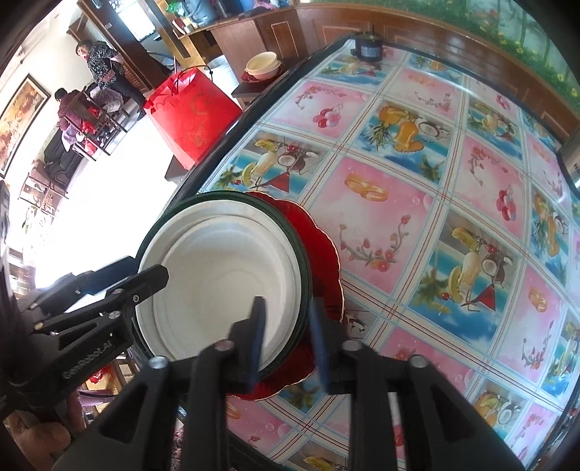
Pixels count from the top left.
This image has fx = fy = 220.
Using depth, how far is the spot at (98,243) from the spot at (139,324)?
A. 1.178 metres
B. 2.060 metres
Answer:
B. 2.060 metres
Using depth, how far is the spot at (384,380) from the spot at (103,322)?
A. 0.116 metres
B. 0.065 metres
Answer:
A. 0.116 metres
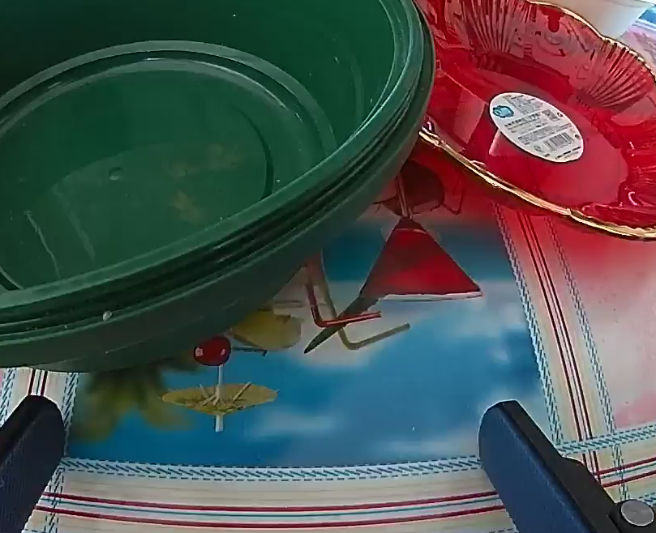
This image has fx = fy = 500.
Using depth, how far is the spot at (57,104) from the spot at (159,454)?
A. 0.266 metres
B. 0.127 metres
Answer:
B. 0.127 metres
Using depth, how far is the spot at (280,523) from the spot at (619,391)?
A. 0.091 metres
B. 0.137 metres
C. 0.207 metres
Answer:
A. 0.091 metres
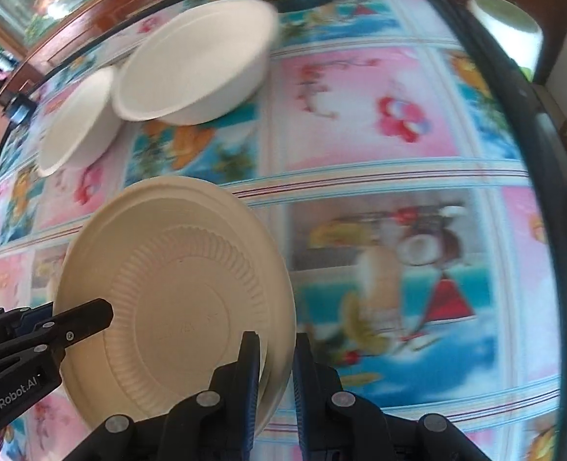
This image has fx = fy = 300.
Using depth, how far is the spot at (82,75) from the spot at (217,450)?
A. 0.256 metres
B. 0.547 metres
C. 0.056 metres
D. 0.120 metres
Answer:
B. 0.547 metres
Using depth, how far is the spot at (435,284) from the spot at (398,253)?
A. 0.014 metres
B. 0.028 metres
Answer:
B. 0.028 metres
